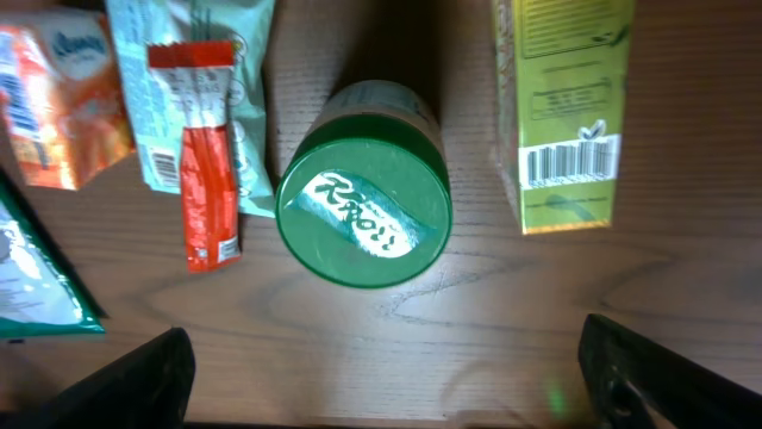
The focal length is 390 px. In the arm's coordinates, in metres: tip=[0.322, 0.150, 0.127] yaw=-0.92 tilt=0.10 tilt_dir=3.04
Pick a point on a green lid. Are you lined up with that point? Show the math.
Green lid: pixel (363, 207)
Going straight down, the gripper lands at: (388, 237)
Offset right in the image ≈ -0.009 m
Offset up in the image ≈ 0.012 m
Image right, in the arm's axes = (cos(yaw), sin(yaw)) = (cos(-0.92), sin(-0.92)) = (0.606, -0.796)
Image up, in the arm's axes = (-sin(yaw), cos(yaw)) = (0.796, 0.606)
Move = offset right × image right + offset up × image up = -0.009 × (0.606, -0.796) + 0.012 × (0.796, 0.606) = (0.004, 0.014) m
Goal = tip + move = (0.322, 0.150) + (0.004, 0.014) = (0.326, 0.164) m
Length of the move = √(0.004² + 0.014²) = 0.015 m
Lined up (within 0.02 m)? 0.015 < 0.02, so yes
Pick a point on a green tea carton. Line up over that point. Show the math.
Green tea carton: pixel (562, 37)
Going straight down, the gripper lands at: (388, 237)
Offset right in the image ≈ 0.057 m
Offset up in the image ≈ 0.066 m
Image right, in the arm's axes = (cos(yaw), sin(yaw)) = (cos(-0.92), sin(-0.92)) = (0.606, -0.796)
Image up, in the arm's axes = (-sin(yaw), cos(yaw)) = (0.796, 0.606)
Move = offset right × image right + offset up × image up = 0.057 × (0.606, -0.796) + 0.066 × (0.796, 0.606) = (0.087, -0.005) m
Goal = tip + move = (0.322, 0.150) + (0.087, -0.005) = (0.409, 0.145) m
Length of the move = √(0.087² + (-0.005)²) = 0.087 m
Lined up before moving (within 0.02 m)? 0.087 ≥ 0.02, so no
